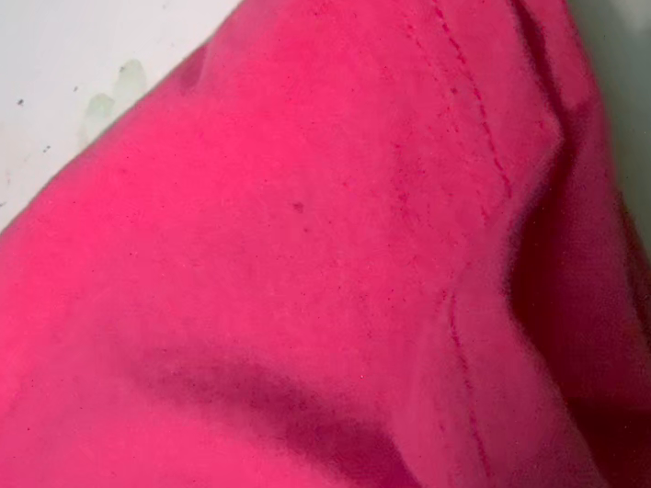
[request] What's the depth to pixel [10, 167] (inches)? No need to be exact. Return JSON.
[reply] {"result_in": 10}
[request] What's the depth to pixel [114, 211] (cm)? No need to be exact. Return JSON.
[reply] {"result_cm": 18}
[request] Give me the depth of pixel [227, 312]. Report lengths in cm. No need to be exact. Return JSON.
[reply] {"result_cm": 15}
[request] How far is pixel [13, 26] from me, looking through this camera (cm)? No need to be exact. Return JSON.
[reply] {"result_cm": 25}
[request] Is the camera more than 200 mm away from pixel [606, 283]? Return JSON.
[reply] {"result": false}
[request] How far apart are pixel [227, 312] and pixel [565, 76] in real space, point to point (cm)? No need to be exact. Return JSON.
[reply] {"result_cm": 9}
